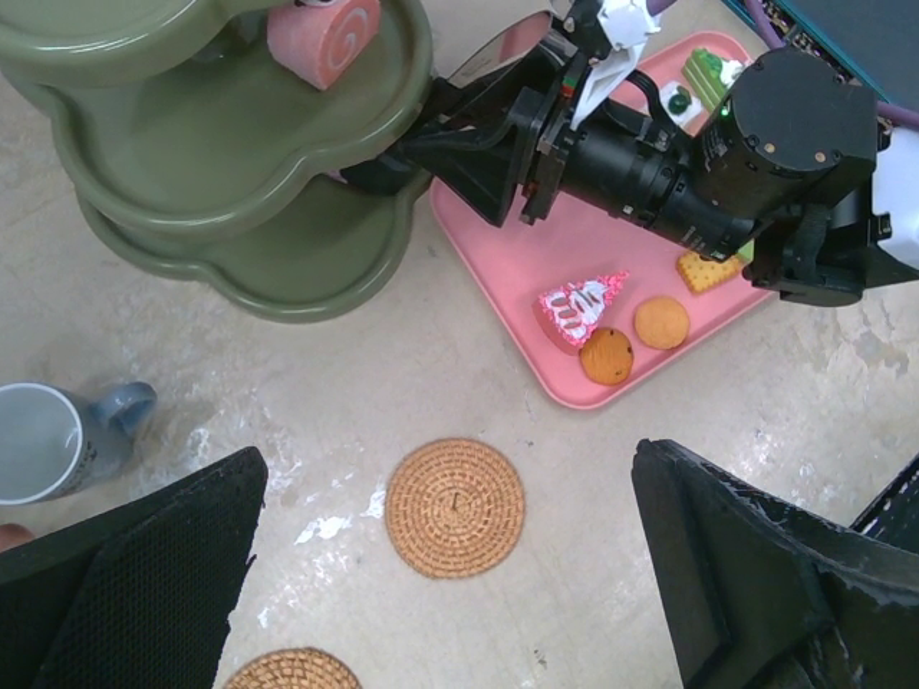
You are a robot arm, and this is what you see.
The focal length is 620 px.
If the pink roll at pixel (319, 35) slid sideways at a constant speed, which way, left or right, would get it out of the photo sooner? Left.
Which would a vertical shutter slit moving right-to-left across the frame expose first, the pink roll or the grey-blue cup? The pink roll.
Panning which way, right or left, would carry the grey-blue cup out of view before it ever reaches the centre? Right.
